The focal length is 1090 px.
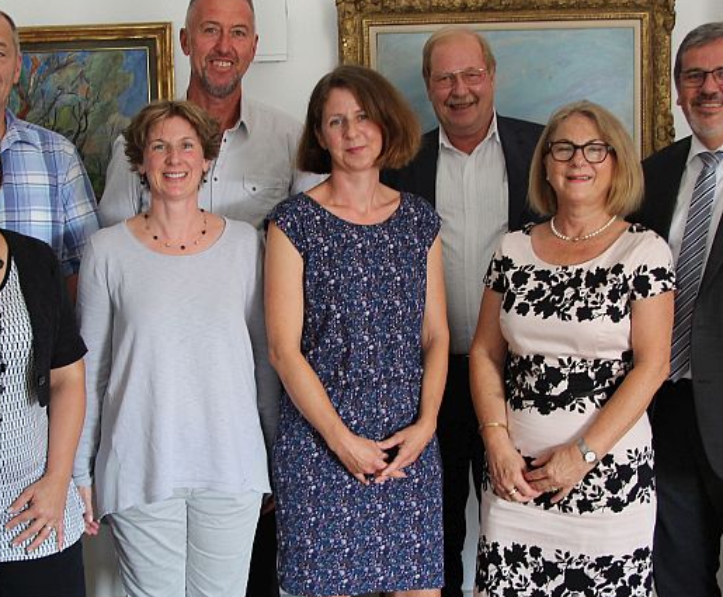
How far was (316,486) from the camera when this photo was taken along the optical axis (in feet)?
8.13

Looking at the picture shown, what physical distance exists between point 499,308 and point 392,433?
1.24 feet

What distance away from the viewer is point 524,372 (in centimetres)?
244

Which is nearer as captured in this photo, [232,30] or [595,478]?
[595,478]

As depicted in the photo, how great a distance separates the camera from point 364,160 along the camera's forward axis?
246cm

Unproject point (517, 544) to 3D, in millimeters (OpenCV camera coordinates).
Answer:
(352, 556, 2445)

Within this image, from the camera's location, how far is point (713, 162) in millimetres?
2539

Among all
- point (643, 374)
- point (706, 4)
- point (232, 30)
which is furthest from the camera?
point (706, 4)

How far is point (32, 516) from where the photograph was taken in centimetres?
229

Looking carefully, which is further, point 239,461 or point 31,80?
point 31,80

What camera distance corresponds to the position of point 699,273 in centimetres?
251

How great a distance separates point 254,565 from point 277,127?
1.20 metres

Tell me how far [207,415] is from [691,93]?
1346 mm

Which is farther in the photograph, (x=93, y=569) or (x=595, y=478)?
(x=93, y=569)

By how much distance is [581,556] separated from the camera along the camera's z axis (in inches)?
93.9

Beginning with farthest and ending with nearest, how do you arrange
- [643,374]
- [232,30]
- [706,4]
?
[706,4] → [232,30] → [643,374]

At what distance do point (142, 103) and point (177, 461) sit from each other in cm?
146

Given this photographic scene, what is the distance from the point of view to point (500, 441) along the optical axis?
2431mm

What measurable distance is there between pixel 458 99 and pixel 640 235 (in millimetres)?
689

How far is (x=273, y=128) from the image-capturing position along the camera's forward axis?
9.72ft

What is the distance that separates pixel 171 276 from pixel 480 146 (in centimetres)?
95

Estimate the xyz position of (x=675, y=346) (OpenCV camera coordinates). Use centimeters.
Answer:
(75, 11, 255)

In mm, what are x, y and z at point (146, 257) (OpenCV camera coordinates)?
(-470, -89, 2460)
